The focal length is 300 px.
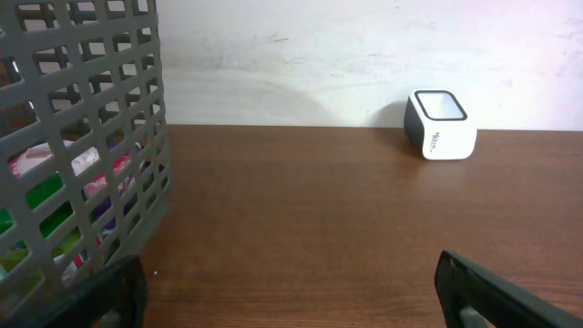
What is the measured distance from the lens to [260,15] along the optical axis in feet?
1.733

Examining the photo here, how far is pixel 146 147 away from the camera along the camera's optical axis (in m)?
0.292

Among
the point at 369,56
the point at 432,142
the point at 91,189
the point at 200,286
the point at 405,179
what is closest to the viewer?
the point at 91,189

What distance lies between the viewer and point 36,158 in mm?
310

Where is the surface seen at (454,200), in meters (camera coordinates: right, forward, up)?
(0.225, 0.409, -0.050)

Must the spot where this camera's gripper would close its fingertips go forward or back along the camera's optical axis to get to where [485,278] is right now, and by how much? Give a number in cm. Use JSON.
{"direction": "back", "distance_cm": 1.9}

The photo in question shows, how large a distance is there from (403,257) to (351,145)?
27.1 centimetres

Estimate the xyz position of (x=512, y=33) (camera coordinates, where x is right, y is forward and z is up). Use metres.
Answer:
(0.398, 0.528, 0.237)

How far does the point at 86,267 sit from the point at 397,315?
0.853 ft

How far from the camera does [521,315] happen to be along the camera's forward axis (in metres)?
0.063

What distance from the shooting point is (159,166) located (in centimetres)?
33.3

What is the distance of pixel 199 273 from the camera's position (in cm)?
30.1

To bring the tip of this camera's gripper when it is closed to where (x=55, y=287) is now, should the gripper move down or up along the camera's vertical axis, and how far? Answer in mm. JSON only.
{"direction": "down", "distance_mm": 45}

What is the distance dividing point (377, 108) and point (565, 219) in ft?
1.128

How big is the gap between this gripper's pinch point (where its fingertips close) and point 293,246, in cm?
24.6

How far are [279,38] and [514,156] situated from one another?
0.474 metres

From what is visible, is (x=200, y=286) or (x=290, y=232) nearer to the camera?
(x=200, y=286)

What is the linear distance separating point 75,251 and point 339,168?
36.3 cm

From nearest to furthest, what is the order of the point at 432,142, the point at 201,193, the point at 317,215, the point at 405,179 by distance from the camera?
the point at 317,215, the point at 201,193, the point at 405,179, the point at 432,142

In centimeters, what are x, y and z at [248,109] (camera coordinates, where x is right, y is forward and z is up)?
(-9.1, 61.8, 11.4)

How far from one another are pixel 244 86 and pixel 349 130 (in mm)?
231

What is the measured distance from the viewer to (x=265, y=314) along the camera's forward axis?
263 mm

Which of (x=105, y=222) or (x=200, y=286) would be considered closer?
(x=105, y=222)

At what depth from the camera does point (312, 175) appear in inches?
18.20

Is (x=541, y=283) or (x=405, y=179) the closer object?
(x=541, y=283)

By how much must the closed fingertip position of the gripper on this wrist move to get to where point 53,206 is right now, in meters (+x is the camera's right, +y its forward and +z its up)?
(-0.146, 0.085, 0.008)

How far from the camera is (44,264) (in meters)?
0.176
